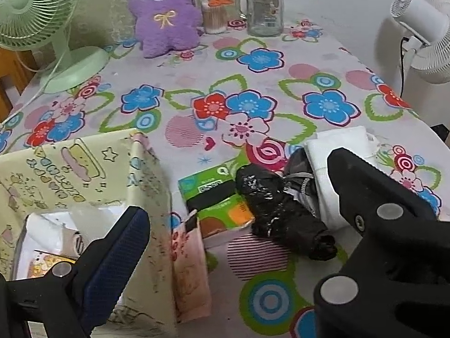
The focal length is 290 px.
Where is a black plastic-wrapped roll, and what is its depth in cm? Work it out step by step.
Location: (280, 219)
Endpoints: (261, 236), (298, 202)
Apparent span = √((298 - 261)² + (236 - 202)²) = 50 px
Physical span ≈ 4.4 cm
Distance from the camera = focal length × physical span / apparent span = 290 × 4.4 / 50 = 25.5 cm
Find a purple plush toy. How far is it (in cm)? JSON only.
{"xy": [161, 2], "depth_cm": 50.0}
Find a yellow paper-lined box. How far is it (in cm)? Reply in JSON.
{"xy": [109, 169], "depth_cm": 22.8}
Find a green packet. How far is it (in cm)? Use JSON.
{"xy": [231, 212], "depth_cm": 24.4}
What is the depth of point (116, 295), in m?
0.078
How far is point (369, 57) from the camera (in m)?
0.874
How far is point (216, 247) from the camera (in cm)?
24.3
